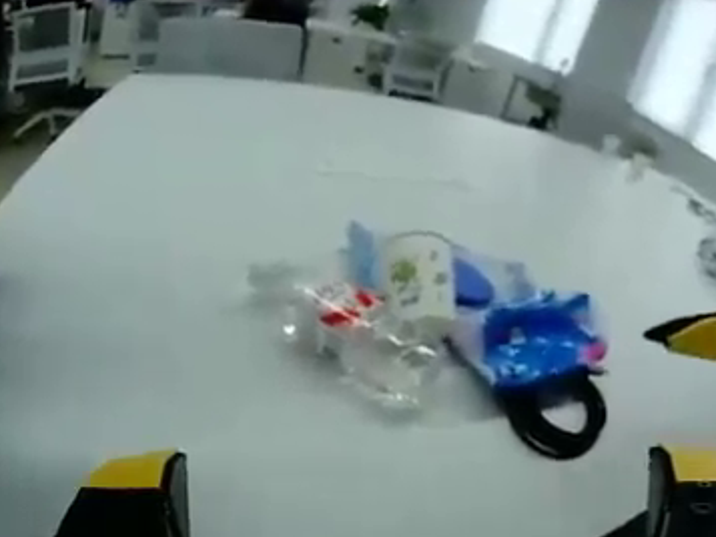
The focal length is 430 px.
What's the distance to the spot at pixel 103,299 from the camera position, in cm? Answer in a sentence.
That's 33.4 cm.

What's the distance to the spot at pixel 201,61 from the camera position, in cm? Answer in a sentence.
That's 106.4 cm.

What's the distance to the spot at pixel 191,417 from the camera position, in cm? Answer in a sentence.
That's 26.8 cm.

